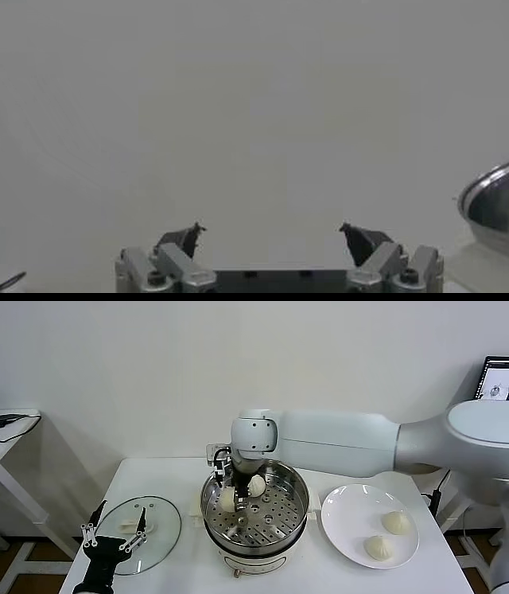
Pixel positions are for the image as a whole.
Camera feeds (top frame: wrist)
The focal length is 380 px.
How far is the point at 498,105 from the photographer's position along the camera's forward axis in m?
0.603

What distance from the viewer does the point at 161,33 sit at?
2.007 feet

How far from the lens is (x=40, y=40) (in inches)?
24.54

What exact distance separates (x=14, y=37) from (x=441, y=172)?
2.413 feet

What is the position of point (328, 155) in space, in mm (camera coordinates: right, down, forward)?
(119, 14, 619)

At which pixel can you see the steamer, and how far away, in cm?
(494,203), 39.1 cm

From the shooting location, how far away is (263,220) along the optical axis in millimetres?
635

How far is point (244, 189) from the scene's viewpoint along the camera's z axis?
2.068ft

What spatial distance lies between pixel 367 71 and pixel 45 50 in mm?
526

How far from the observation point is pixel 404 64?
600 mm

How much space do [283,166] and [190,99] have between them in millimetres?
186

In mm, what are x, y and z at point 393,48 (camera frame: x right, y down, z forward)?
(218, -154, 599)

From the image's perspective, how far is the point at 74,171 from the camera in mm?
643

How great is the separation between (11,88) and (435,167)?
0.711m

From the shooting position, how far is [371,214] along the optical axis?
62.7 cm
